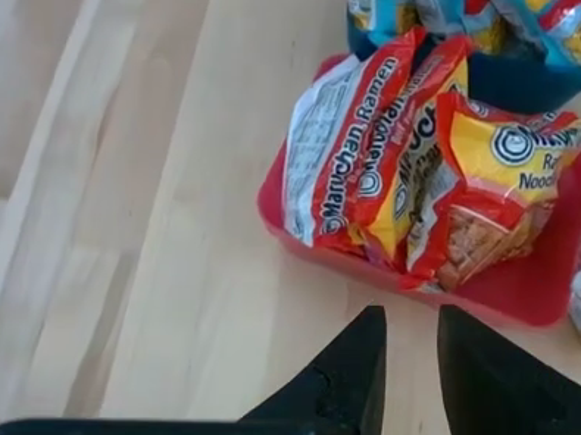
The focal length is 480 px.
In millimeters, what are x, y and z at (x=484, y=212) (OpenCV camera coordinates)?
(96, -3, 224)

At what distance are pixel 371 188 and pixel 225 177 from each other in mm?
154

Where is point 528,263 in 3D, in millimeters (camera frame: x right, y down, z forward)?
(152, 29, 285)

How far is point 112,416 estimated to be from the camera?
299 millimetres

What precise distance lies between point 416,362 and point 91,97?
11.82 inches

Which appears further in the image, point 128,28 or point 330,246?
point 128,28

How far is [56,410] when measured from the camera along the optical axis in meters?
0.302

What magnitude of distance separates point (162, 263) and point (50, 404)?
0.104m

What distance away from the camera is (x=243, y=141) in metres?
0.361

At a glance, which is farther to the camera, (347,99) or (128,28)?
(128,28)

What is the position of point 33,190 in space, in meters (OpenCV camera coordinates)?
(-0.172, -0.018, 0.353)

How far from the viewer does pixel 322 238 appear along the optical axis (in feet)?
0.765

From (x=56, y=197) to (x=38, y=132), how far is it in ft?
0.174

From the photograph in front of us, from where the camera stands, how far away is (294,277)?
0.324m

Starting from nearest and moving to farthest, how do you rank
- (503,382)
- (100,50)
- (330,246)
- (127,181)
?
(503,382), (330,246), (127,181), (100,50)

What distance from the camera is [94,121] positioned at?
371 mm

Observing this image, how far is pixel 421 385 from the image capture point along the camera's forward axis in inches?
11.60

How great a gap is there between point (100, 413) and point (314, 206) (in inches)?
7.33

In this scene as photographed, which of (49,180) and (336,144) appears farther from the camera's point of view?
(49,180)

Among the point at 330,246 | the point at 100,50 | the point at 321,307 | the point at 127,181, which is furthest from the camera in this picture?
the point at 100,50

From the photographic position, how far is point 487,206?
0.731 feet

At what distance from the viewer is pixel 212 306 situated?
320 mm

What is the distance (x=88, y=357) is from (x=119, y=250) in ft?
0.230
